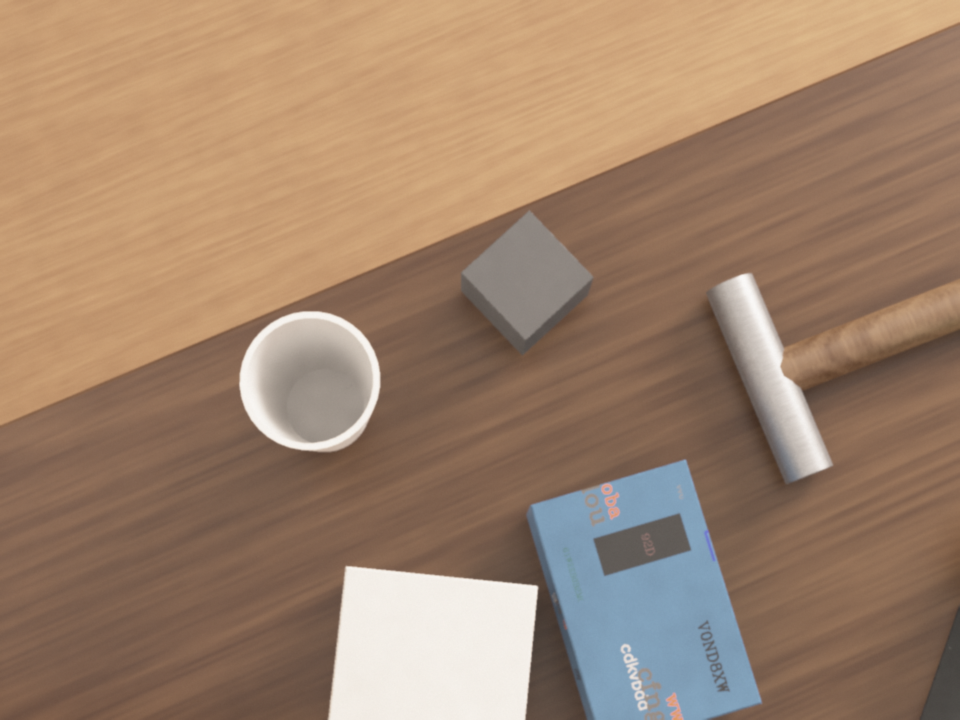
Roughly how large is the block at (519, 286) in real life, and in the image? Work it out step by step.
Physical size ≈ 5.7 cm
Opposite edges: (487, 318), (563, 246)
Apparent size = √((563 - 487)² + (318 - 246)²) = 105 px
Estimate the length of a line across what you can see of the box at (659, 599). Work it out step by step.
Physical size ≈ 8.4 cm
Opposite edges: (560, 629), (723, 581)
Apparent size = √((723 - 560)² + (629 - 581)²) = 170 px
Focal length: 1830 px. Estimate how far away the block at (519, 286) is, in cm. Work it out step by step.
Distance = focal length × physical size / apparent size = 1830 × 5.7 / 105 = 99.3 cm
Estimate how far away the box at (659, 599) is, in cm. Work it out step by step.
Distance = focal length × physical size / apparent size = 1830 × 8.4 / 170 = 90.4 cm
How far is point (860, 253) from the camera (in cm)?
99.1
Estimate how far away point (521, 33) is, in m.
1.79
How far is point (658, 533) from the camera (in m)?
0.90
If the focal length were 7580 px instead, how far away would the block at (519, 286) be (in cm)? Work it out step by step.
Distance = focal length × physical size / apparent size = 7580 × 5.7 / 105 = 411.5 cm
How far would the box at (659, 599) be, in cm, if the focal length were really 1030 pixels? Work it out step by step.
Distance = focal length × physical size / apparent size = 1030 × 8.4 / 170 = 50.9 cm
